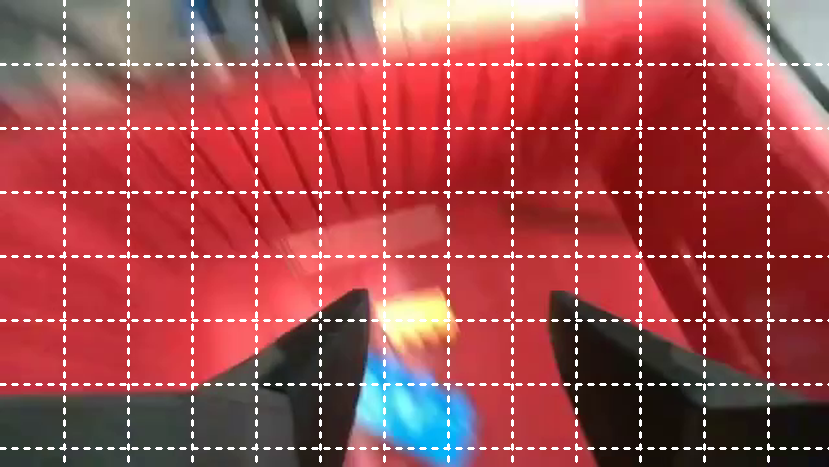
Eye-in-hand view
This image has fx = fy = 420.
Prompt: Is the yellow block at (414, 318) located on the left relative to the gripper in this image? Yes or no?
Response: Yes

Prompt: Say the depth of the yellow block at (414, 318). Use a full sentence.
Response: The photo places the yellow block at (414, 318) at a depth of 0.409 m.

